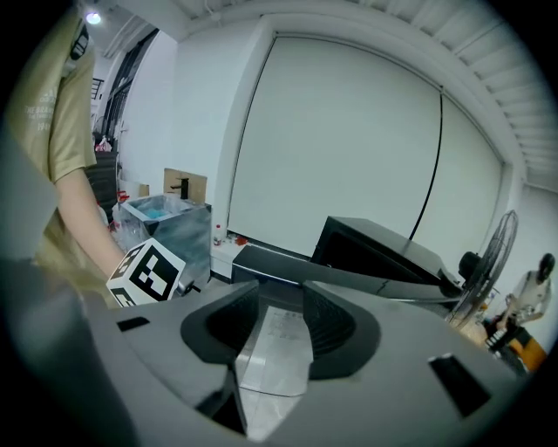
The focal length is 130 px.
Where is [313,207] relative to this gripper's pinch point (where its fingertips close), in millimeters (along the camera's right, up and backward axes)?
(261, 150, -945)

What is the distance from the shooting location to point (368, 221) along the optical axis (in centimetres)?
54.9

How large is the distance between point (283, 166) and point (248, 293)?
1.03 meters

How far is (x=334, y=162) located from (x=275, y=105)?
668 mm

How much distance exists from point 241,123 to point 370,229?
3.899 feet

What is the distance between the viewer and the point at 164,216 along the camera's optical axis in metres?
0.59

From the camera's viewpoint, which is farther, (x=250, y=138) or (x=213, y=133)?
(x=250, y=138)

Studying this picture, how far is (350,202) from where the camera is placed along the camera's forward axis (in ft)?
3.23

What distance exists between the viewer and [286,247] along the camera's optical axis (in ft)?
3.93

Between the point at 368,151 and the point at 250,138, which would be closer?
the point at 368,151

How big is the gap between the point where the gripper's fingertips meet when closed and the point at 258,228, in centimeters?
111.2

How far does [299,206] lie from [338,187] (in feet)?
1.14

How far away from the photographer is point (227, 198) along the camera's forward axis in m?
1.15

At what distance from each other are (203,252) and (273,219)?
0.67m

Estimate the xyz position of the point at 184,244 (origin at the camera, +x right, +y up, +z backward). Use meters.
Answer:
(-0.662, -0.173, -0.767)

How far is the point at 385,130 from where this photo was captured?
29.98 inches

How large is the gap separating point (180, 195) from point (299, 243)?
3.525 ft

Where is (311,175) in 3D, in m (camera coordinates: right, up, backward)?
(0.230, 0.338, -0.986)

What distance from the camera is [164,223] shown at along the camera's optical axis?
0.57m

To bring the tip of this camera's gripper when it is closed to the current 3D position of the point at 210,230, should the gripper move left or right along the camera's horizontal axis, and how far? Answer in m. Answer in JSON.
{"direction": "left", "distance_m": 0.598}

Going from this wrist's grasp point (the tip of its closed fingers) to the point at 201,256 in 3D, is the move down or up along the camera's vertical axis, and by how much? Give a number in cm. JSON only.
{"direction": "down", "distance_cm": 25.9}

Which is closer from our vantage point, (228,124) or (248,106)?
(228,124)

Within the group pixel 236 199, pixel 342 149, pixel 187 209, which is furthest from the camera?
pixel 236 199

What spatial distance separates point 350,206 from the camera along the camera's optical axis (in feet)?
3.25

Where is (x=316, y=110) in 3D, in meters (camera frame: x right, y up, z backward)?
(0.261, 0.840, -0.832)

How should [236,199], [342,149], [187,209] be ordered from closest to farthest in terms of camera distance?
[187,209] < [342,149] < [236,199]

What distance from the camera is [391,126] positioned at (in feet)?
2.42
